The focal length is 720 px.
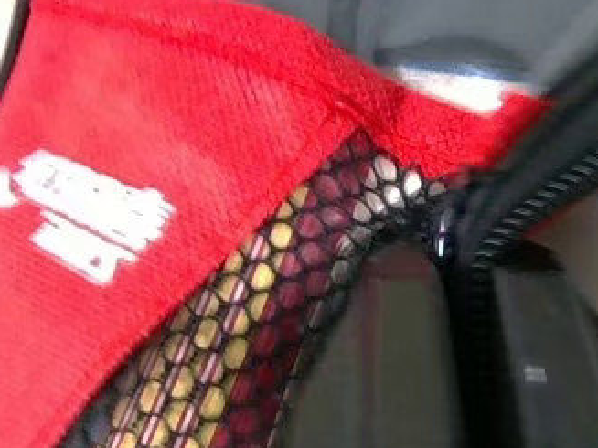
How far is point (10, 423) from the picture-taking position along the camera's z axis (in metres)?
0.105

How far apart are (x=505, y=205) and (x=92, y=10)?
82 mm

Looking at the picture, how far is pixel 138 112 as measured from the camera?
114mm

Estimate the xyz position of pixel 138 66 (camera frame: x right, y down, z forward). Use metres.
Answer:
(-0.026, -0.025, 0.118)

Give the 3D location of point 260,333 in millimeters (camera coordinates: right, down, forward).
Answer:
(-5, 14, 93)

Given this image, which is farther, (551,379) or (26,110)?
(26,110)

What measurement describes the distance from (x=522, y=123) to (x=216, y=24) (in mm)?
51

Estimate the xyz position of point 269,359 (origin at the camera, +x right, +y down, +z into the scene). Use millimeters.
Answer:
(-3, 17, 93)

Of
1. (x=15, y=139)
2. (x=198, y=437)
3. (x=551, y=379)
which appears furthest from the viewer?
(x=15, y=139)

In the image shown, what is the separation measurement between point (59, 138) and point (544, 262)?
8.0 cm

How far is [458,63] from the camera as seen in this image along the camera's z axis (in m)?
0.099

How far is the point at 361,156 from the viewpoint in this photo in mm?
96

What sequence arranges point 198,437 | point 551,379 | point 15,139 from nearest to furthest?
point 551,379
point 198,437
point 15,139

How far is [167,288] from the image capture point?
98 mm

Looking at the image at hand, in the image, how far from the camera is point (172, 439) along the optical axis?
0.092m

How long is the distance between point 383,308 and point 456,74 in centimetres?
3.9

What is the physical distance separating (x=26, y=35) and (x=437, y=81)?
0.276 feet

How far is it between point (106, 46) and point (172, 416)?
64 millimetres

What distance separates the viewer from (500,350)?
0.069 metres

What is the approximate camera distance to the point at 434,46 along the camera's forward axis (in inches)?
4.04

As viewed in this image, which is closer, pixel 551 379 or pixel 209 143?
pixel 551 379

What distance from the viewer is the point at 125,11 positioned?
12.4 cm
